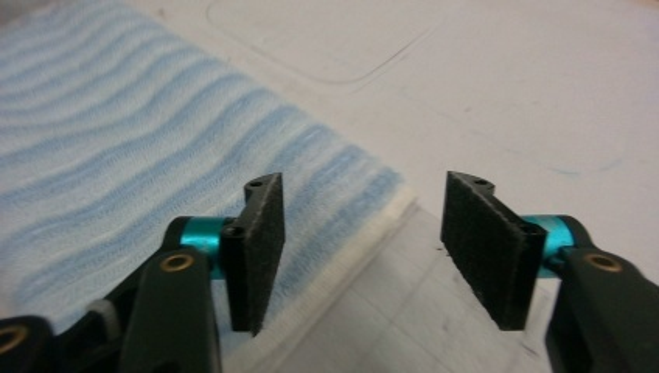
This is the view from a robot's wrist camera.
Along the camera's viewing axis, the spot at (163, 193) is one hundred forty-six millimetres out.
The camera's distance to the spot at (547, 289) is greater than its distance to the spot at (625, 327) by seventy-seven millimetres.
Behind the spot at (73, 187), at a greater camera distance, sits the spot at (137, 87), by thirty-six millimetres.
Between the spot at (182, 275) and the towel at pixel (117, 132), the nearer to the camera turns out to be the spot at (182, 275).
Measured in 3D, the distance from the mat at pixel (196, 134) to the towel at pixel (117, 132) is forty-four millimetres.
The depth of the mat at pixel (196, 134) is one hundred sixty-nine millimetres.
